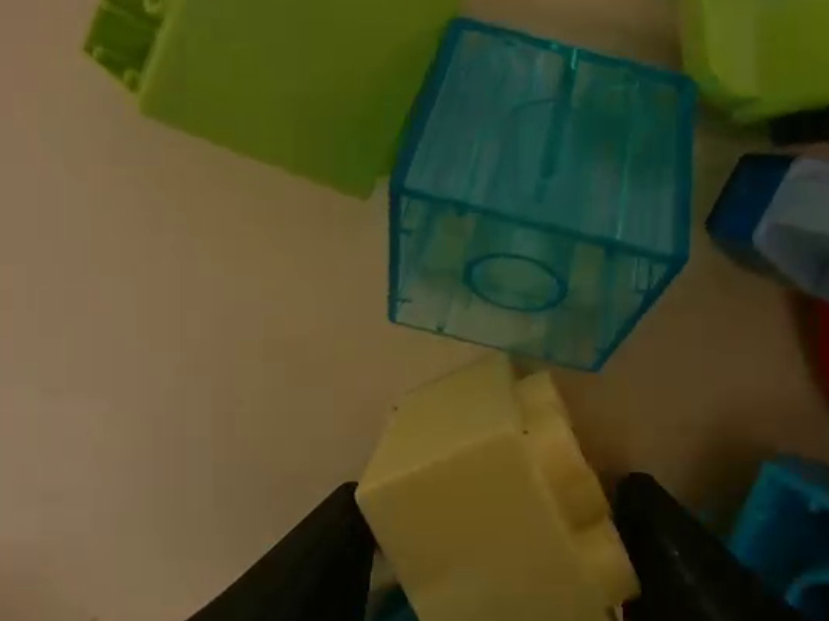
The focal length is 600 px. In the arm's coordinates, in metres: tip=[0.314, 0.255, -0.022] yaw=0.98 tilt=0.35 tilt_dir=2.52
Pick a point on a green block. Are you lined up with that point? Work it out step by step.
Green block: pixel (299, 49)
Spot straight below the gripper: (497, 512)
Gap right in the image ~ -0.021 m
Gap up in the image ~ 0.064 m
Image right, in the arm's axes = (cos(yaw), sin(yaw)) = (cos(0.98), sin(0.98)) = (0.557, 0.830)
Image up, in the arm's axes = (-sin(yaw), cos(yaw)) = (-0.830, 0.557)
Move = gap right * image right + gap up * image up = -0.021 * (0.557, 0.830) + 0.064 * (-0.830, 0.557) = (-0.065, 0.018) m
Goal = tip + move = (0.314, 0.255) + (-0.065, 0.018) = (0.249, 0.273) m
Length of the move = sqrt((-0.065)**2 + 0.018**2) = 0.067 m
Lined up (within 0.02 m)? 0.067 >= 0.02, so no
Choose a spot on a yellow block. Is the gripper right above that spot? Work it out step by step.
Yellow block: pixel (489, 537)
Spot straight below the gripper: (497, 512)
Gap right in the image ~ -0.001 m
Gap up in the image ~ 0.011 m, after correcting for the viewing angle (in raw pixels, the point is below the landing spot)
Image right, in the arm's axes = (cos(yaw), sin(yaw)) = (cos(0.98), sin(0.98)) = (0.557, 0.830)
Image up, in the arm's axes = (-sin(yaw), cos(yaw)) = (-0.830, 0.557)
Move = gap right * image right + gap up * image up = -0.001 * (0.557, 0.830) + 0.011 * (-0.830, 0.557) = (-0.010, 0.005) m
Goal = tip + move = (0.314, 0.255) + (-0.010, 0.005) = (0.304, 0.260) m
Length of the move = sqrt((-0.010)**2 + 0.005**2) = 0.011 m
Lined up (within 0.02 m)? 0.011 < 0.02, so yes
